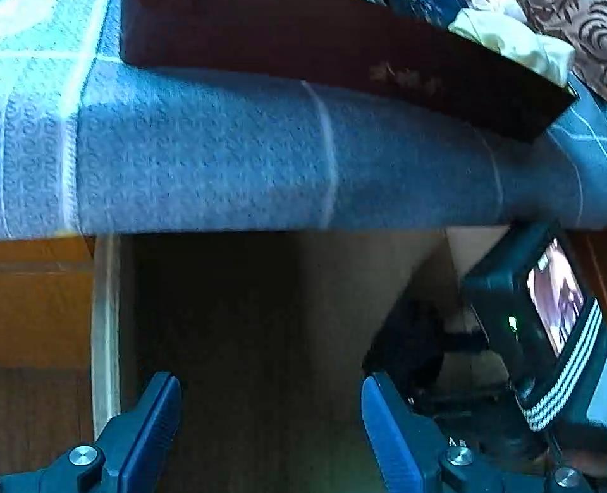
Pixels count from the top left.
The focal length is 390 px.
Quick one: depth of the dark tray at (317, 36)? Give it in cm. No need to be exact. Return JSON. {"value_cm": 15}
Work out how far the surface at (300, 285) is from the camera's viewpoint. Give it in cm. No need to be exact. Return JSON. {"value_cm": 33}
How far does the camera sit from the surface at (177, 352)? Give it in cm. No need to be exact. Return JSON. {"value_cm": 28}
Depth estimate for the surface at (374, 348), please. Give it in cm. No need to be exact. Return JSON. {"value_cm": 32}
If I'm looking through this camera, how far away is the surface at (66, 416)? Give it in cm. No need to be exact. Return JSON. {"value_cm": 62}
